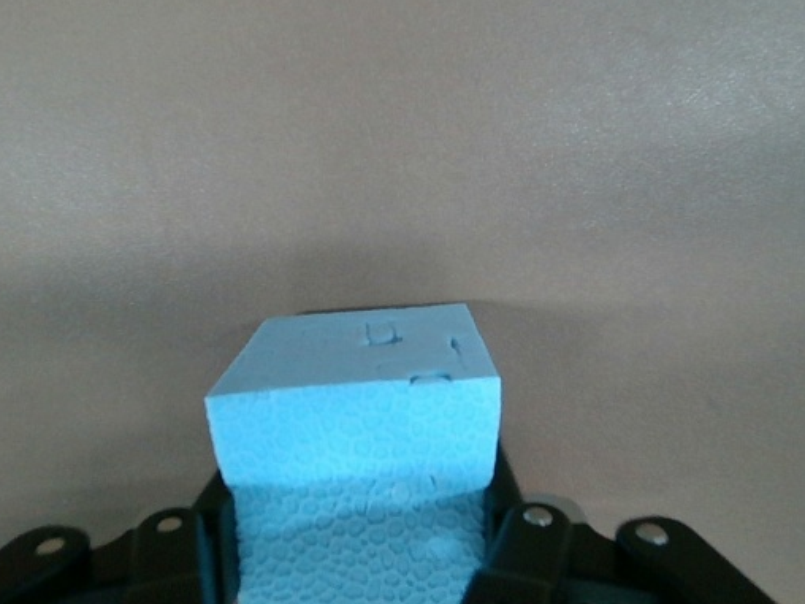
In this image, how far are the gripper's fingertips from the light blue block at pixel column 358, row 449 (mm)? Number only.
45
